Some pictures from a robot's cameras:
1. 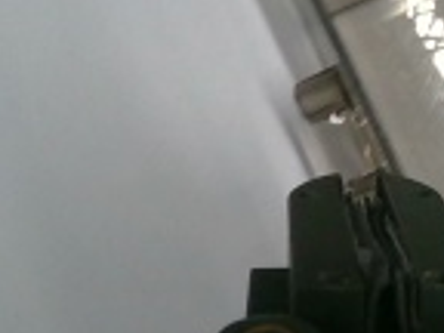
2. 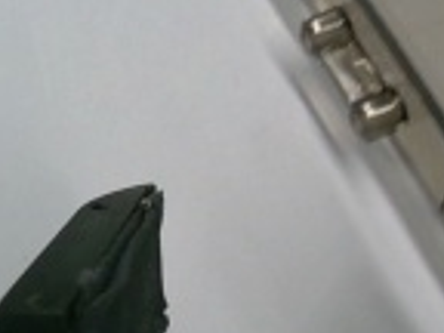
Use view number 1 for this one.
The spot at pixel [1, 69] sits 0.180 m from the camera.
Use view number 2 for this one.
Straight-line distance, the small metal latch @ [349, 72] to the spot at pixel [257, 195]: 0.037 m.
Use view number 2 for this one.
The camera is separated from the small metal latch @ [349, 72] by 0.162 m.
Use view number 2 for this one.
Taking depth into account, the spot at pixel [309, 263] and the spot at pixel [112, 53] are 0.078 m apart.
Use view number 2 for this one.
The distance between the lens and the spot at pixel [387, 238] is 0.154 m.
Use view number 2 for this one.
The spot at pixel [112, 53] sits 0.184 m from the camera.
